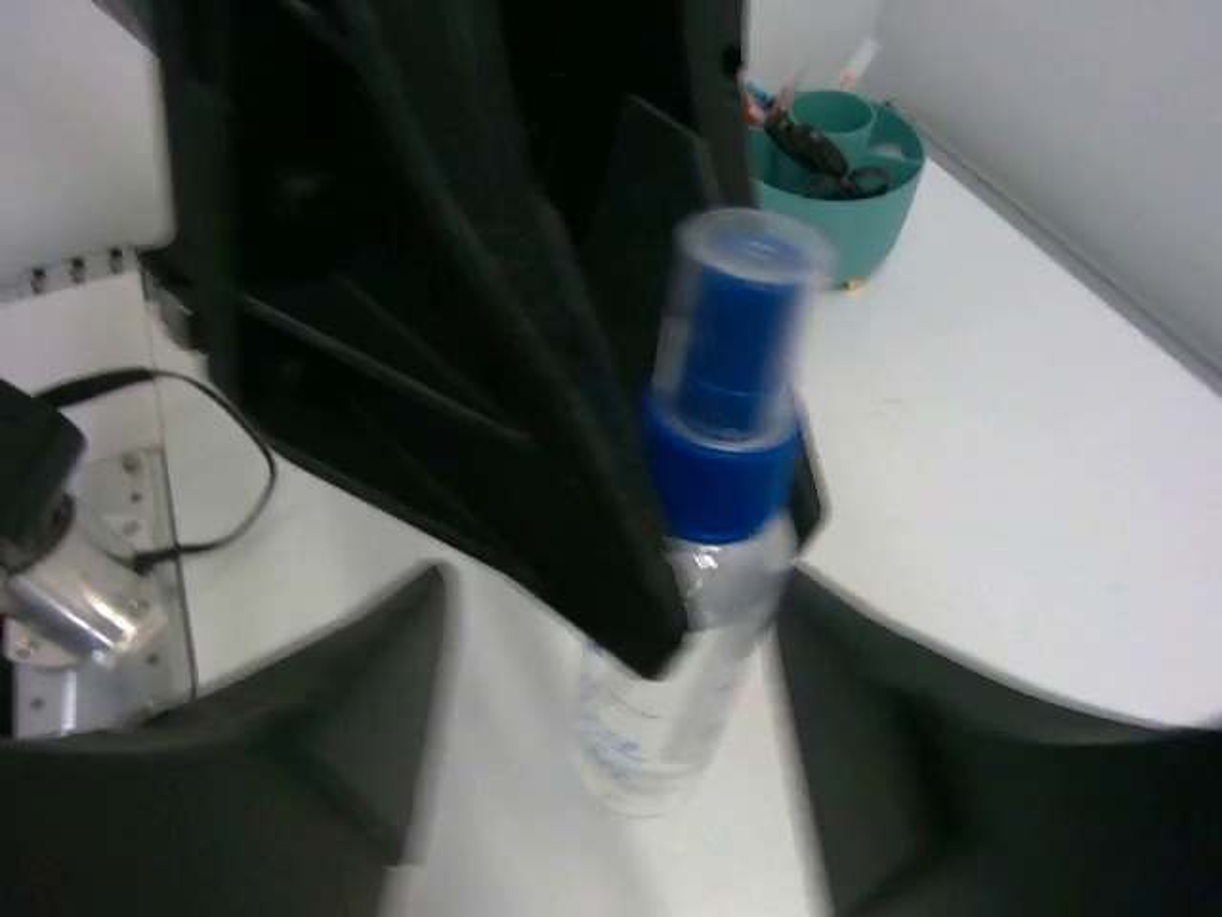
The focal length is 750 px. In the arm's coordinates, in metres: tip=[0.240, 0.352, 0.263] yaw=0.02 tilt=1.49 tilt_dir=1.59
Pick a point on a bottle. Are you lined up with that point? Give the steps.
Bottle: at (722, 440)
Going straight down, the gripper lands at: (610, 581)
Offset right in the picture ≈ 0.015 m
Offset up in the picture ≈ -0.010 m (measured in the arm's xy plane; from this camera angle, the point appears above the landing spot)
Picture right, in the arm's axes = (cos(yaw), sin(yaw)) = (cos(0.02), sin(0.02)) = (1.000, 0.020)
Picture up, in the arm's axes = (-sin(yaw), cos(yaw)) = (-0.020, 1.000)
Move = offset right × picture right + offset up × picture up = 0.015 × (1.000, 0.020) + (-0.010) × (-0.020, 1.000) = (0.015, -0.010) m
Goal = tip + move = (0.240, 0.352) + (0.015, -0.010) = (0.255, 0.342) m
Length of the move = √(0.015² + (-0.010)²) = 0.018 m
Lined up (within 0.02 m)? 0.018 < 0.02, so yes
